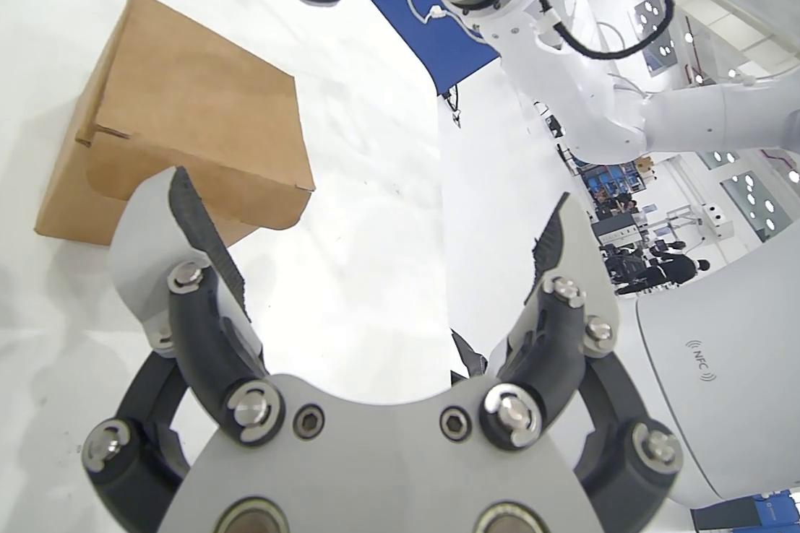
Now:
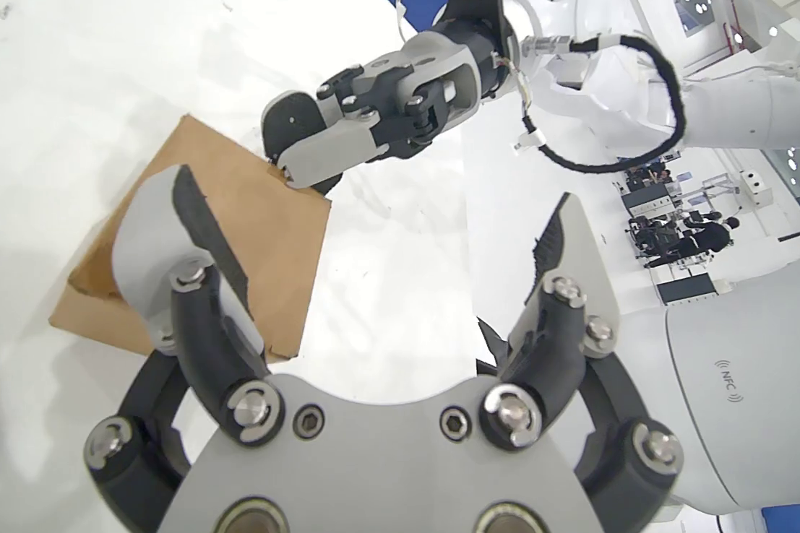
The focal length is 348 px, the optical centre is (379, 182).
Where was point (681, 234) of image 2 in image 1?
[648, 262]
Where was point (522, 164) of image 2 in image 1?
[496, 188]
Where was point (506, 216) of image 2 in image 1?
[481, 237]
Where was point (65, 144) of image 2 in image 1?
[34, 51]
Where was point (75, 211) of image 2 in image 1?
[36, 114]
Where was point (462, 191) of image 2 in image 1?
[438, 181]
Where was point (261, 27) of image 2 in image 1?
out of view
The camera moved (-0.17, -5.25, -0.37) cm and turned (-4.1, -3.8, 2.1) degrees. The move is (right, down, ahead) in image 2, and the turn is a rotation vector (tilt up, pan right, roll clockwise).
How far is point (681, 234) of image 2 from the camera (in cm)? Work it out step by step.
Match in image 1: (648, 262)
Lens distortion: too large to triangulate
Depth by eye ≈ 462.9 cm
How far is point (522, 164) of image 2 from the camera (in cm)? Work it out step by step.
Match in image 1: (496, 188)
Lens distortion: small
Corrected for the turn = (496, 188) rotated by (4.1, 3.8, -2.1) degrees = (522, 158)
Disparity in y = 158 - 164 = -6 px, too small to triangulate
Depth by eye ≈ 326.0 cm
